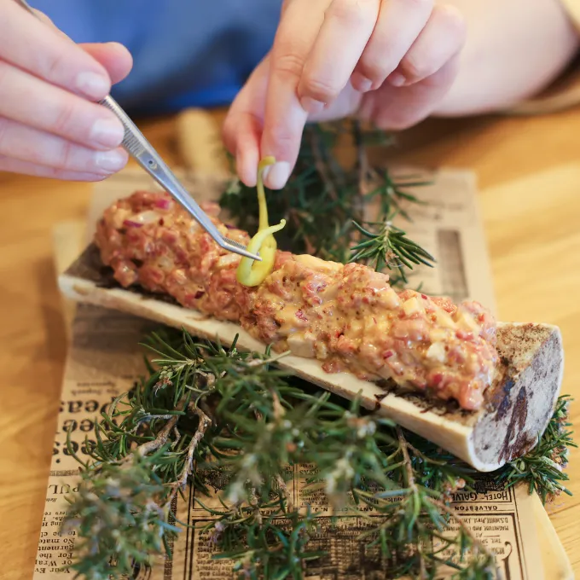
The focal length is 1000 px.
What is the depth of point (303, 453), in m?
0.324
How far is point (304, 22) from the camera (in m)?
0.388
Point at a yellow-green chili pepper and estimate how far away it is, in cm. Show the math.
Pixel: (261, 239)
Endpoints: (254, 285), (269, 157)
Apparent span = sqrt((269 - 254)^2 + (285 - 157)^2) = 129 px
Actual span: about 4.7 cm
Depth = focal length * actual span / apparent span = 1000 * 4.7 / 129 = 36.4 cm
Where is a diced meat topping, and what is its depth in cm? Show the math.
Pixel: (304, 304)
Endpoints: (99, 229), (491, 368)
Apparent span = sqrt((491 - 99)^2 + (368 - 229)^2) = 416 px
Actual span: about 14.9 cm
Depth = focal length * actual span / apparent span = 1000 * 14.9 / 416 = 35.8 cm
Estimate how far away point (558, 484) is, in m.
0.369
